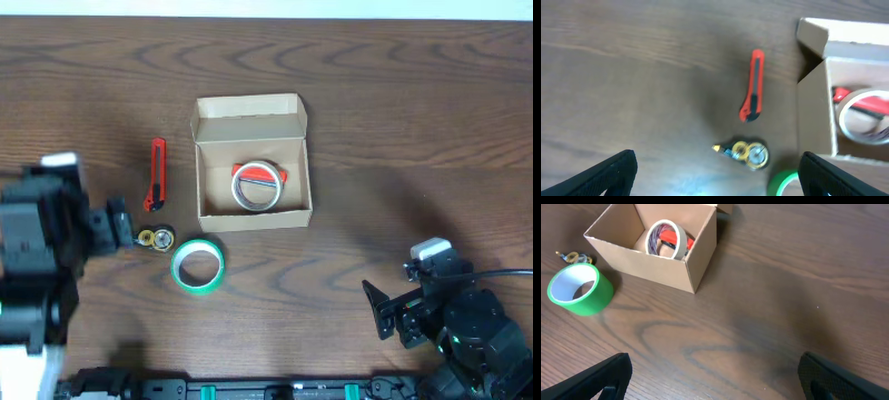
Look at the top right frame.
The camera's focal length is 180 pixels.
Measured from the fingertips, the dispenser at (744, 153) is 23.2 cm away.
